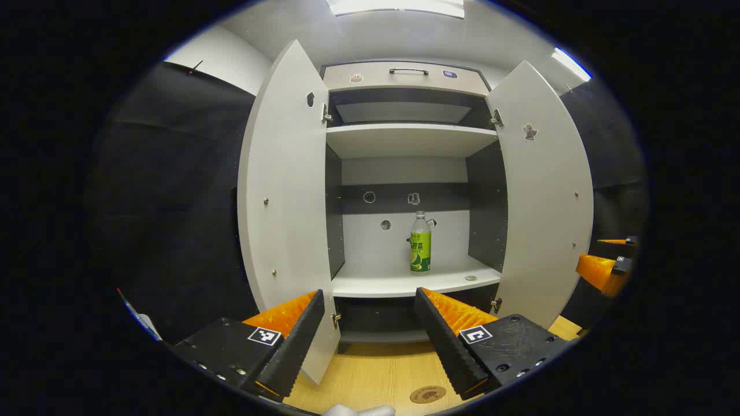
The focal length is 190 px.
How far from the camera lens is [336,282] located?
0.470m

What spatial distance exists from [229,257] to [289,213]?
0.758 metres

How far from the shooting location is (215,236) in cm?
61.3

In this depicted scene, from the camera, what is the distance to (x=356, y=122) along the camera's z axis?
0.628m

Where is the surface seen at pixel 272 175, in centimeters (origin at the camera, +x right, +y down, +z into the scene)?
(-12.4, -4.9, 20.2)

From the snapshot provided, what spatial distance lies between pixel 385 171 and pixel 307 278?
19.67 inches

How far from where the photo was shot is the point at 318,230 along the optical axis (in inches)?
14.31

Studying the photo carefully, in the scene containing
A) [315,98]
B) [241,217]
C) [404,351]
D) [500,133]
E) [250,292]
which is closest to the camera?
[241,217]

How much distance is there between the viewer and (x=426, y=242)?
1.660 ft

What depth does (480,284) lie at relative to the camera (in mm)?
409

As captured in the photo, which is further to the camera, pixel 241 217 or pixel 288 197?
pixel 288 197

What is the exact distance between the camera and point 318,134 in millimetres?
353

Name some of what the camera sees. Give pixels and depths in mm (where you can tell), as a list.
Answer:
- cabinet shelf [404,284]: 463 mm
- table [376,375]
- coaster [428,394]
- bottle [420,242]: 505 mm

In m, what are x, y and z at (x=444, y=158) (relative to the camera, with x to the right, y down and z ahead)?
(0.270, -0.231, 0.657)

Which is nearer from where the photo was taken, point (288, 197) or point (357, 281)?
point (288, 197)

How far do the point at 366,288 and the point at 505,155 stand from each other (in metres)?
0.538

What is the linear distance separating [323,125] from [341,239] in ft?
1.432

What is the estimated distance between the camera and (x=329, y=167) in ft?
1.643
